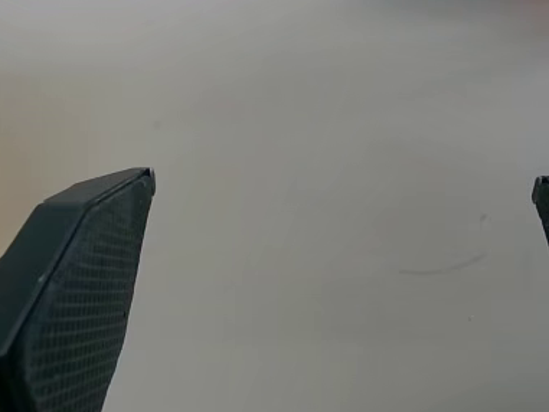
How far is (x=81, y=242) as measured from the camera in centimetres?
7.1

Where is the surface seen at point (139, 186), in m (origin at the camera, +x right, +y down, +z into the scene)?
(-0.023, -0.003, 0.096)

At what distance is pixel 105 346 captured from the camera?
7.8 centimetres

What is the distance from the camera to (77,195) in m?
0.082

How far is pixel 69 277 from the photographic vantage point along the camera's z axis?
6.9 centimetres

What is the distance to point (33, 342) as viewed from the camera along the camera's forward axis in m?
0.063

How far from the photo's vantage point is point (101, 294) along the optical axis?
0.078m

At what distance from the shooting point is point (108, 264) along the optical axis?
80mm

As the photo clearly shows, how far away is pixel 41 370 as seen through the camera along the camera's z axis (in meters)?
0.064

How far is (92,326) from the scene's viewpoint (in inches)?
2.93
